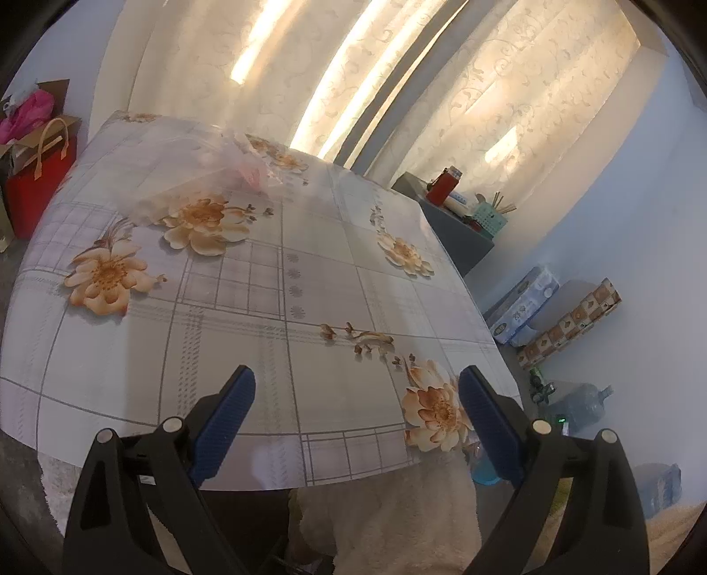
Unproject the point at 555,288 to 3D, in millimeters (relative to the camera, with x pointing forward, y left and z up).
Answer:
(1217, -1127, 51)

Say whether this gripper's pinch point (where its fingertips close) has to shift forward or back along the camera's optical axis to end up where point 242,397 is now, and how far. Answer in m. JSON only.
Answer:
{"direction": "back", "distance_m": 0.036}

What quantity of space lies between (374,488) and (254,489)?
0.117 meters

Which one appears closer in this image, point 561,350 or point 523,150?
point 523,150

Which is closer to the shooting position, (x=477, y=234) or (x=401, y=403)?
(x=401, y=403)

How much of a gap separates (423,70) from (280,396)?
3.742 ft

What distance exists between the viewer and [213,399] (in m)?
0.080

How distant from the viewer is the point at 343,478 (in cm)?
16.6

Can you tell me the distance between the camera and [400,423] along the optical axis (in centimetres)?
22.1

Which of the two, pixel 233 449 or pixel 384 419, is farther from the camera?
pixel 384 419

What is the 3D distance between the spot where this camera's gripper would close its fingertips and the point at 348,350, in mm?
120

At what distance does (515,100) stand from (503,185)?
1.754 ft

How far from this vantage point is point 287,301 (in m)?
0.250

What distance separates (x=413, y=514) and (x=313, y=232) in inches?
13.41

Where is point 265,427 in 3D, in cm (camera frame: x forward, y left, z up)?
(16.4, 6.0, -8.8)

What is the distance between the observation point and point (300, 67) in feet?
2.364

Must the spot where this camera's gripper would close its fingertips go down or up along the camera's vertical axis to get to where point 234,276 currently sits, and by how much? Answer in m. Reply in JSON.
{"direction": "up", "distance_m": 0.055}

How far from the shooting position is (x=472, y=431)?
0.847 ft

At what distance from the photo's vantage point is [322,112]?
0.933 meters

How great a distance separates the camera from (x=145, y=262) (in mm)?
187

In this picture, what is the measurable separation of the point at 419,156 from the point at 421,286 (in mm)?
990

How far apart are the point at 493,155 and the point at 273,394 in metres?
1.518

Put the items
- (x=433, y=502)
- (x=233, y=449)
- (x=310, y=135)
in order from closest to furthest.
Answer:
1. (x=233, y=449)
2. (x=433, y=502)
3. (x=310, y=135)

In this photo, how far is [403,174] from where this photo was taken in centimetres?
116.9

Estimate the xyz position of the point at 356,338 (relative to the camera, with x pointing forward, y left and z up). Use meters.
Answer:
(0.265, -0.003, -0.040)

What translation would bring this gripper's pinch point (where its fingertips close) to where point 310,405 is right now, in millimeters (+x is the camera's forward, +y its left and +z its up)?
(63, 33, -47)

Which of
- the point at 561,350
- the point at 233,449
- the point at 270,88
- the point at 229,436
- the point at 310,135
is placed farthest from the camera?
the point at 561,350
